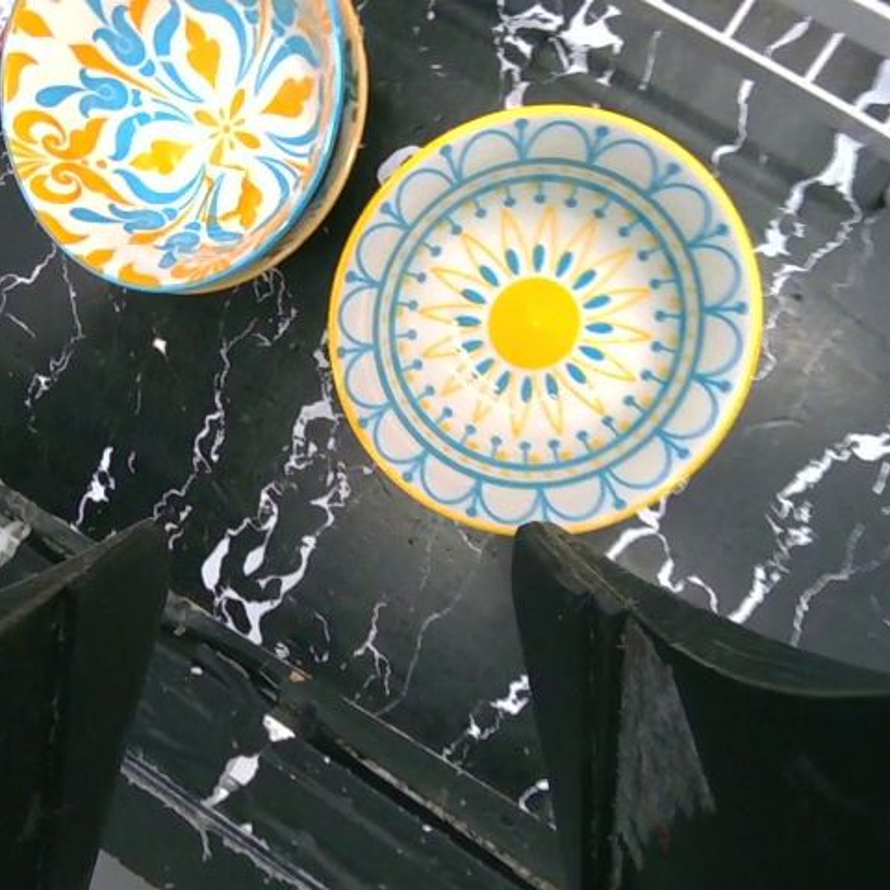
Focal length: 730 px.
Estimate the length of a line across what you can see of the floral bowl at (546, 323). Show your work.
Real span ≈ 12.1 cm
Edge pixels: (330, 319), (761, 319)
Span in pixels = 761 - 330 = 431 px
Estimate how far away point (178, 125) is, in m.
0.27
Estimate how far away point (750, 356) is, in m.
0.20
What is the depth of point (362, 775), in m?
0.33
